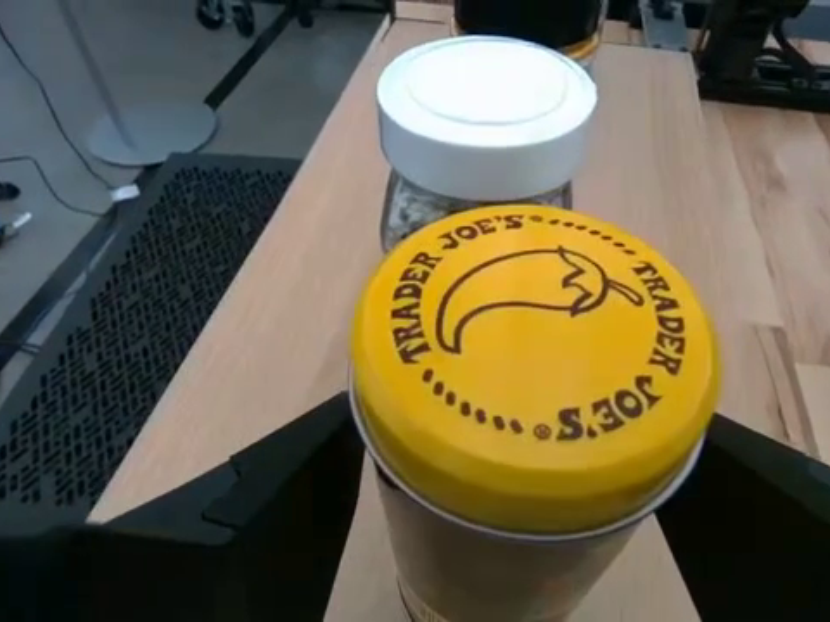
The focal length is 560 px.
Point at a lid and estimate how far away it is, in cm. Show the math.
Location: (538, 370)
Endpoints: (353, 369), (718, 369)
Size in the image = 718 − 353 = 365 px
Actual size ≈ 4.5 cm
Depth = focal length × actual size ÷ size in the image = 560 × 4.5 ÷ 365 = 6.9 cm
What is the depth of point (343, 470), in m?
0.087
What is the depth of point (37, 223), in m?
1.562
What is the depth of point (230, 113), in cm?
198.3
